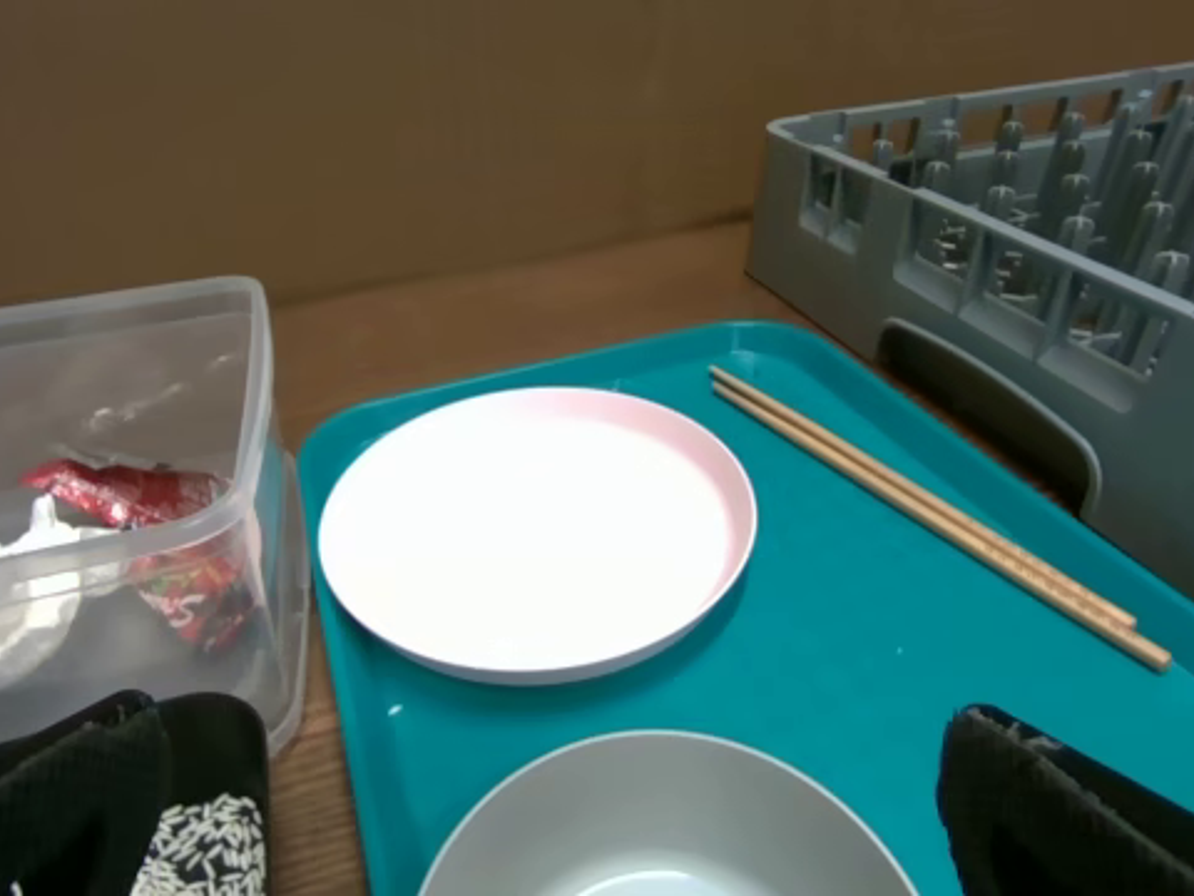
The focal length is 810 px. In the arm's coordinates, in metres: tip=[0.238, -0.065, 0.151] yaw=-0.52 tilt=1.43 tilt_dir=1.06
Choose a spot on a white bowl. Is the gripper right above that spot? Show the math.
White bowl: pixel (650, 812)
Going straight down, the gripper lands: below the image
Offset right in the image ≈ 0.022 m
Offset up in the image ≈ 0.072 m
Image right, in the arm's axes = (cos(yaw), sin(yaw)) = (cos(-0.52), sin(-0.52)) = (0.868, -0.497)
Image up, in the arm's axes = (-sin(yaw), cos(yaw)) = (0.497, 0.868)
Move = offset right × image right + offset up × image up = 0.022 × (0.868, -0.497) + 0.072 × (0.497, 0.868) = (0.055, 0.052) m
Goal = tip + move = (0.238, -0.065) + (0.055, 0.052) = (0.293, -0.013) m
Length of the move = √(0.055² + 0.052²) = 0.076 m
Lined up (within 0.02 m)? 0.076 ≥ 0.02, so no
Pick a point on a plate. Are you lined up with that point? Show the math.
Plate: pixel (536, 536)
Going straight down, the gripper lands: below the image
Offset right in the image ≈ -0.016 m
Offset up in the image ≈ 0.217 m
Image right, in the arm's axes = (cos(yaw), sin(yaw)) = (cos(-0.52), sin(-0.52)) = (0.868, -0.497)
Image up, in the arm's axes = (-sin(yaw), cos(yaw)) = (0.497, 0.868)
Move = offset right × image right + offset up × image up = -0.016 × (0.868, -0.497) + 0.217 × (0.497, 0.868) = (0.094, 0.196) m
Goal = tip + move = (0.238, -0.065) + (0.094, 0.196) = (0.332, 0.131) m
Length of the move = √(0.094² + 0.196²) = 0.217 m
Lined up (within 0.02 m)? 0.217 ≥ 0.02, so no
